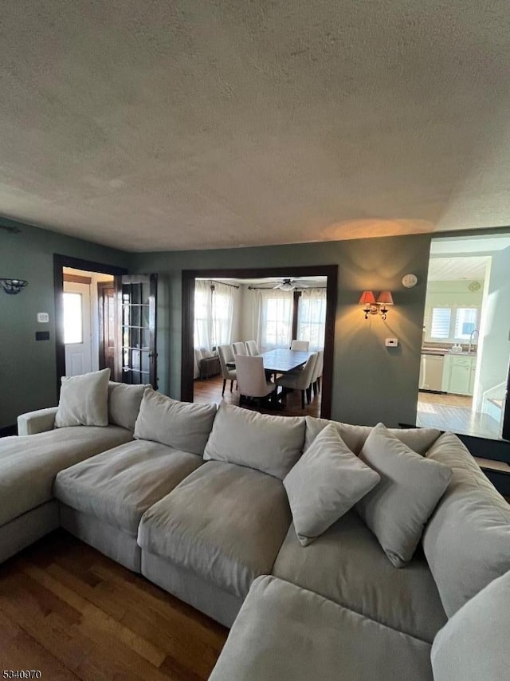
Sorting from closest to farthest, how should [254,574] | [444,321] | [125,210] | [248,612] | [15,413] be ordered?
[248,612]
[254,574]
[125,210]
[15,413]
[444,321]

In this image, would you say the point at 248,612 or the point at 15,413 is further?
the point at 15,413

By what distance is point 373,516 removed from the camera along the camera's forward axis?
4.53 ft

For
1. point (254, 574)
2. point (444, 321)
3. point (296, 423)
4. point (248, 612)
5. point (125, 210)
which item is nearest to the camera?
point (248, 612)

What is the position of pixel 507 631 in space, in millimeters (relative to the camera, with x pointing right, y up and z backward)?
(619, -713, -716)

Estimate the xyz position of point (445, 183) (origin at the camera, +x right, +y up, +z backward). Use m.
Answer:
(1.30, 1.07, -1.99)

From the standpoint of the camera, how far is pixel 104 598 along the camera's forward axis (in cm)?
153

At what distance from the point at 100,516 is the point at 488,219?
3860 millimetres

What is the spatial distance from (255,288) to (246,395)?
14.6 ft

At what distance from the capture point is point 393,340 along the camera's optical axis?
342 cm

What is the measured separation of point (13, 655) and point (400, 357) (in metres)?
3.67

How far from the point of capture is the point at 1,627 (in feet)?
4.48

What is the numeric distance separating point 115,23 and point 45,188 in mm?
1785

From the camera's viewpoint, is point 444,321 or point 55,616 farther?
point 444,321

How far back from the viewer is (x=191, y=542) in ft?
4.52

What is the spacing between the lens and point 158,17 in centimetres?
93

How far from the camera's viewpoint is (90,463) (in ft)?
6.48

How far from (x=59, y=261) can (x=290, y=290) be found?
213 inches

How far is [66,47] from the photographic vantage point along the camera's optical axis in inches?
41.2

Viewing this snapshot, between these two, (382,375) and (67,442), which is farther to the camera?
(382,375)

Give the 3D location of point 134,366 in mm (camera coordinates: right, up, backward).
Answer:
(-1960, -420, -4738)

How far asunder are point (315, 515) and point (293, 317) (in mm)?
6923

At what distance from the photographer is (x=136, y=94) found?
1.25 m
